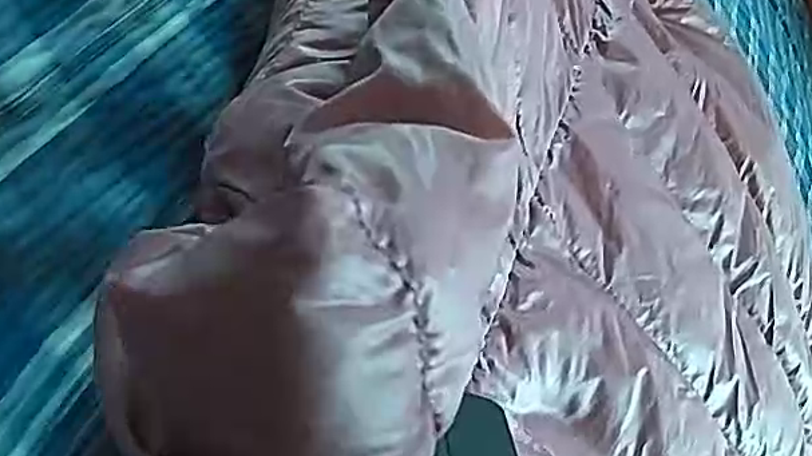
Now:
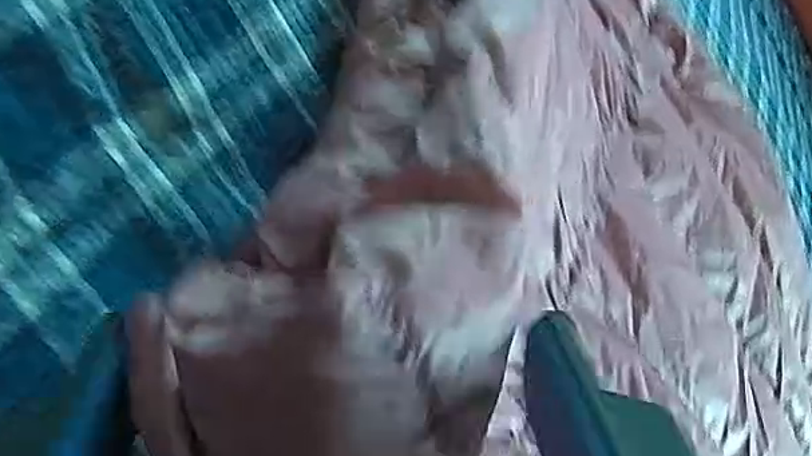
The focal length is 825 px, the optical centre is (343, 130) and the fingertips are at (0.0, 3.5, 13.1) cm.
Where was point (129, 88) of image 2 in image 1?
out of view
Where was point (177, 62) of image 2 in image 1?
[12, 39]
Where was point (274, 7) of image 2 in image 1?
out of view
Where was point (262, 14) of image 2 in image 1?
out of view
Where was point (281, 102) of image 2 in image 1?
[147, 75]
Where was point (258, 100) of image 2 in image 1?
[119, 74]
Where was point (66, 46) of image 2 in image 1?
out of view
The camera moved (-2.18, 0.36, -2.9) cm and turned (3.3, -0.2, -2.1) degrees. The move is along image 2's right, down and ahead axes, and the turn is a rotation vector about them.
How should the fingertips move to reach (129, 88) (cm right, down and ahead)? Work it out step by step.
In image 1: out of view, so can't triangulate
Depth ≈ 14.6 cm
Right of the camera = (x − centre x) × depth ÷ focal length = (129 − 343) × 14.6 ÷ 825 = -3.8 cm
Down from the camera = (y − centre y) × depth ÷ focal length = (88 − 130) × 14.6 ÷ 825 = -0.7 cm
From the fingertips = (right, down, depth) − fingertips = (-3.8, -0.7, 14.6) − (0.0, 3.5, 13.1) = (-3.8, -4.2, 1.5) cm
If I closed now, would that point be between the fingertips? no
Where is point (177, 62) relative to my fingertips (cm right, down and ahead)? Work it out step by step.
In image 1: (12, 39)
Lens distortion: too large to triangulate
Depth ≈ 15.7 cm
Right of the camera = (x − centre x) × depth ÷ focal length = (177 − 343) × 15.7 ÷ 825 = -3.2 cm
Down from the camera = (y − centre y) × depth ÷ focal length = (62 − 130) × 15.7 ÷ 825 = -1.3 cm
From the fingertips = (right, down, depth) − fingertips = (-3.2, -1.3, 15.7) − (0.0, 3.5, 13.1) = (-3.2, -4.8, 2.6) cm
If I closed now, would that point be between the fingertips? no
